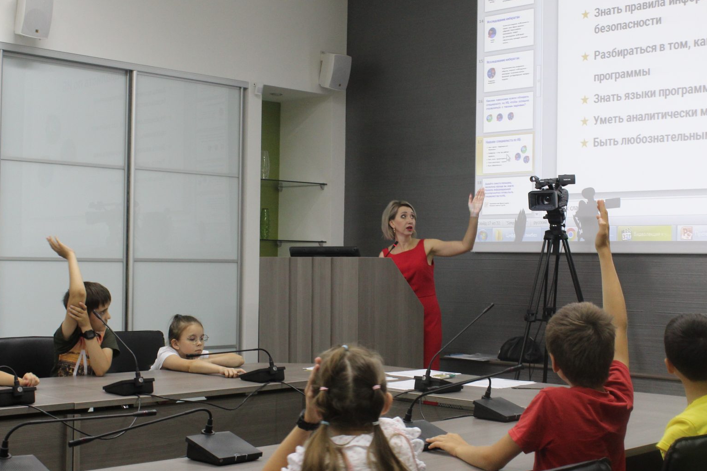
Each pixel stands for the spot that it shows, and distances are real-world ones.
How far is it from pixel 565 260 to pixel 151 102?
115 inches

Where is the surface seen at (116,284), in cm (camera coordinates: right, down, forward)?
(-154, 32, 526)

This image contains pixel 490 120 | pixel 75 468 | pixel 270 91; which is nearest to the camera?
pixel 75 468

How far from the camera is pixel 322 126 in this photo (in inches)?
256

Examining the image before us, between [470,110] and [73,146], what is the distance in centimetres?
263

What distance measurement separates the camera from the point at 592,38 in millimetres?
4734

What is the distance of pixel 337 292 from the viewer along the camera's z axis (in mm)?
4921

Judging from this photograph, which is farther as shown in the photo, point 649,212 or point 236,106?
point 236,106

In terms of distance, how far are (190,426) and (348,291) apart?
1.93 metres

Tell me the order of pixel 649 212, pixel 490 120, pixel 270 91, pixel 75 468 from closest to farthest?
pixel 75 468, pixel 649 212, pixel 490 120, pixel 270 91

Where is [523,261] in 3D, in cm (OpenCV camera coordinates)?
(111, 17, 521)

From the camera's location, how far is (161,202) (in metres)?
5.48

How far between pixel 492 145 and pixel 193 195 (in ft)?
6.87

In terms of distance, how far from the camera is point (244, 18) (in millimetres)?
5889

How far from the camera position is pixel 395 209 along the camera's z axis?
17.2 feet

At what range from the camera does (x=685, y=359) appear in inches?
86.1

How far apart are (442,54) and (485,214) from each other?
130 centimetres

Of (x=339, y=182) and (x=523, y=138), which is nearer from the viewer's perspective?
(x=523, y=138)

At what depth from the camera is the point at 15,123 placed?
15.8 feet

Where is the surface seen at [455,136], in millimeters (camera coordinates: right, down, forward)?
(720, -702, 5684)

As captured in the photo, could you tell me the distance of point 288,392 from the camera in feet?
11.0

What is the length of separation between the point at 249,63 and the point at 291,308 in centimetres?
197
